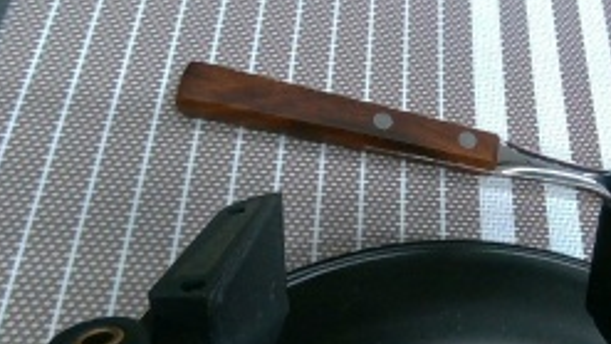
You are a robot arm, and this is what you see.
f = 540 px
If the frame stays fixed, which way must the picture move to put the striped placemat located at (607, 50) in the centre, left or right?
left
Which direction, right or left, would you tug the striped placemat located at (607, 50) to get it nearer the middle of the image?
left
